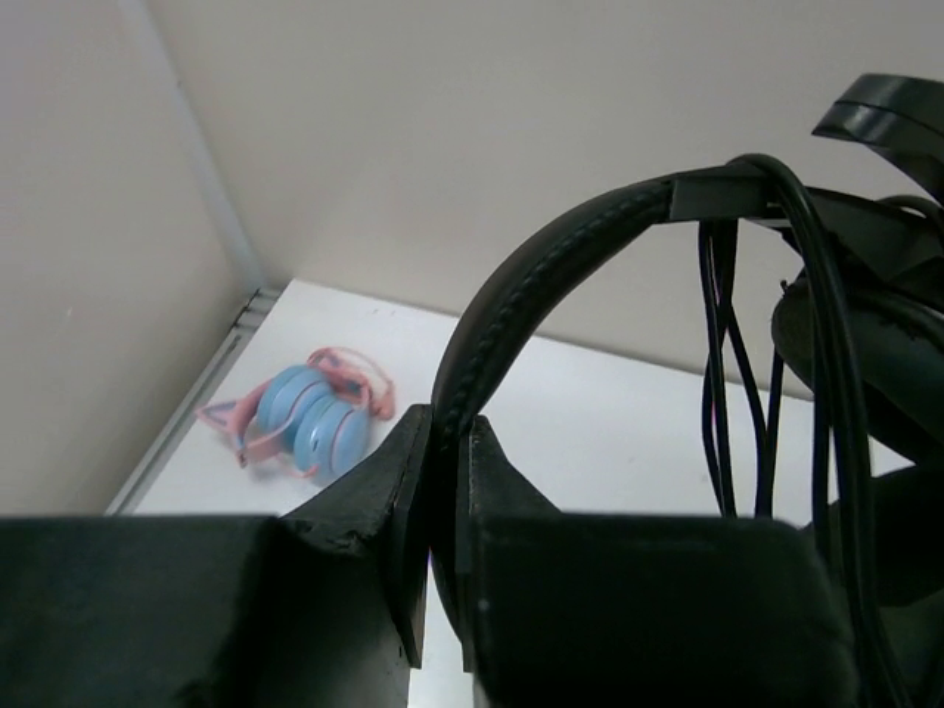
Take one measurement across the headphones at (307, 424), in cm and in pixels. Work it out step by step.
Actual size ≈ 19.6 cm
Endpoints: (237, 459), (392, 382)
Size in pixels = √((392 - 237)² + (459 - 382)²) = 173 px
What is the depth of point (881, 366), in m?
0.145
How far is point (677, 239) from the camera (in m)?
0.584
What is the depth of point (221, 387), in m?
0.692
